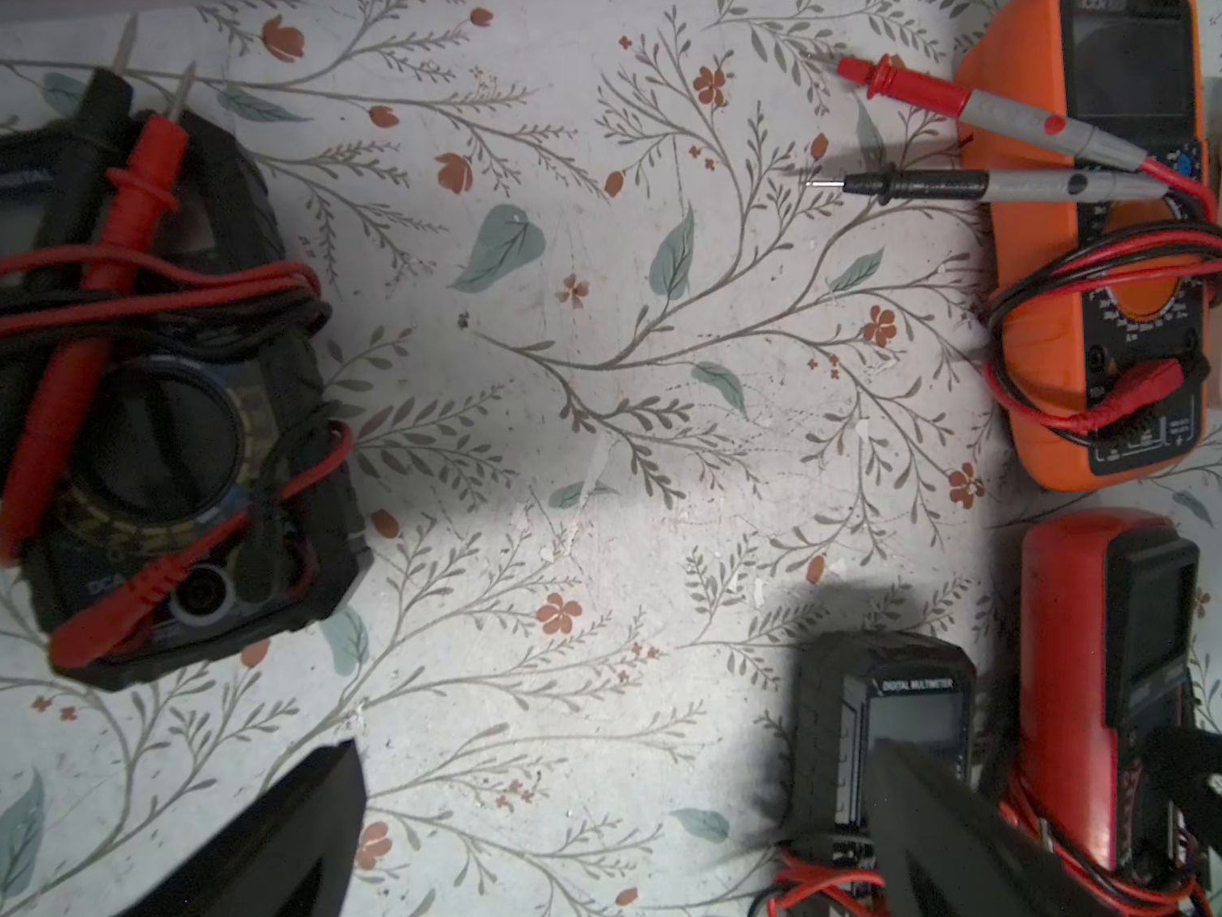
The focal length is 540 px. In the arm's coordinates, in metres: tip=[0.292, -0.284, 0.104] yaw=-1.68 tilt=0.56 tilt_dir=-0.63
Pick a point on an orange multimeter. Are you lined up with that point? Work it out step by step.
Orange multimeter: pixel (1088, 53)
Going straight down, the gripper lands at: (527, 628)
Offset right in the image ≈ 0.190 m
Offset up in the image ≈ 0.185 m
Image right, in the arm's axes = (cos(yaw), sin(yaw)) = (cos(-1.68), sin(-1.68)) = (-0.109, -0.994)
Image up, in the arm's axes = (-sin(yaw), cos(yaw)) = (0.994, -0.109)
Move = offset right × image right + offset up × image up = 0.190 × (-0.109, -0.994) + 0.185 × (0.994, -0.109) = (0.163, -0.209) m
Goal = tip + move = (0.292, -0.284) + (0.163, -0.209) = (0.455, -0.493) m
Length of the move = √(0.163² + (-0.209)²) = 0.265 m
Lined up (within 0.02 m)? 0.265 ≥ 0.02, so no
